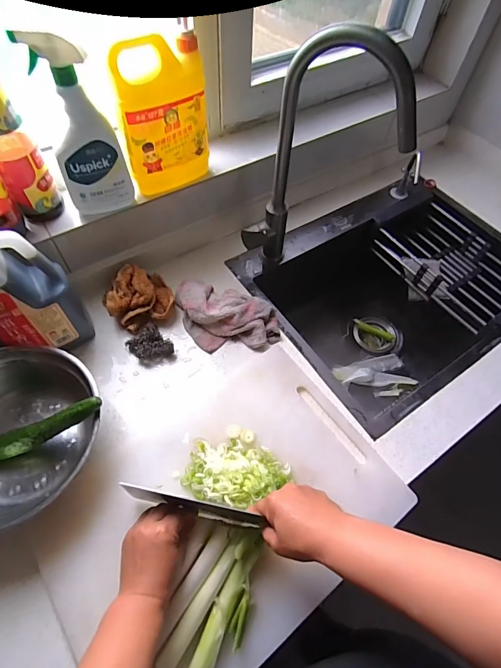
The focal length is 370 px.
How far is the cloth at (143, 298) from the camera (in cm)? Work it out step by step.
Endpoints: (112, 283), (169, 316)
Real span ≈ 12.4 cm
Span in the image = √((169 − 112)² + (316 − 283)²) = 66 px
Depth = focal length × real span / span in the image = 370 × 12.4 / 66 = 69.5 cm
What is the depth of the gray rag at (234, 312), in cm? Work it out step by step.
Endpoints: (177, 305), (280, 331)
Real span ≈ 19.8 cm
Span in the image = √((280 − 177)² + (331 − 305)²) = 106 px
Depth = focal length × real span / span in the image = 370 × 19.8 / 106 = 69.1 cm
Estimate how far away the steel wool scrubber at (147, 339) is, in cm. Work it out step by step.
Endpoints: (141, 327), (171, 358)
Real span ≈ 7.8 cm
Span in the image = √((171 − 141)² + (358 − 327)²) = 43 px
Depth = focal length × real span / span in the image = 370 × 7.8 / 43 = 67.1 cm
